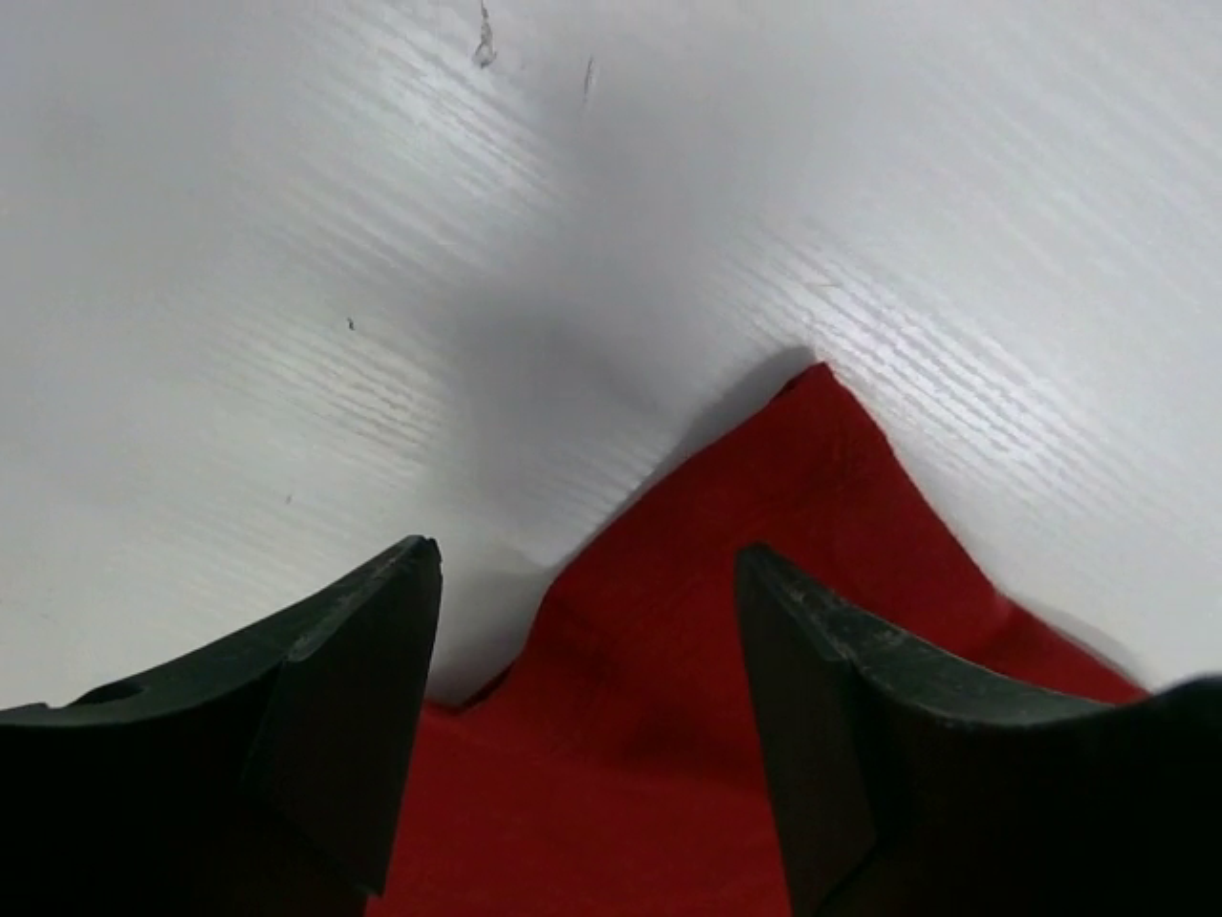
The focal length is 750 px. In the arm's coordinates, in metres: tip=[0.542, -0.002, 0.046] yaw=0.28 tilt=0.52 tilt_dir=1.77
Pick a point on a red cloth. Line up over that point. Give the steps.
Red cloth: pixel (596, 791)
Where the gripper would land: (586, 503)
Gap right in the image ≈ 0.001 m
Gap up in the image ≈ -0.089 m
Image right, in the arm's axes = (cos(yaw), sin(yaw)) = (cos(0.28), sin(0.28)) = (0.961, 0.276)
Image up, in the arm's axes = (-sin(yaw), cos(yaw)) = (-0.276, 0.961)
Move = gap right × image right + gap up × image up = 0.001 × (0.961, 0.276) + (-0.089) × (-0.276, 0.961) = (0.026, -0.085) m
Goal = tip + move = (0.542, -0.002) + (0.026, -0.085) = (0.568, -0.087) m
Length of the move = √(0.026² + (-0.085)²) = 0.089 m
Already lined up (within 0.02 m)? 0.089 ≥ 0.02, so no
